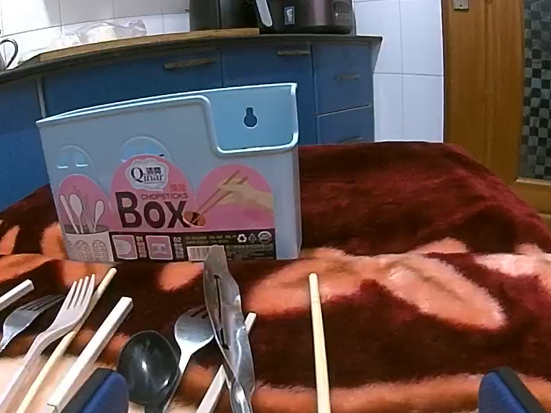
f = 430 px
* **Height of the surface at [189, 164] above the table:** 0.063 meters
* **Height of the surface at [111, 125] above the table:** 0.095 meters
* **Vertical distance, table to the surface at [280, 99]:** 0.092 meters
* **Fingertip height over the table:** 0.035 meters
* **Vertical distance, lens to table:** 0.126 meters
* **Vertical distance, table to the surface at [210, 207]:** 0.034 meters
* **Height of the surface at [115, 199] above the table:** 0.045 meters
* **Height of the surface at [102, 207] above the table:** 0.039 meters
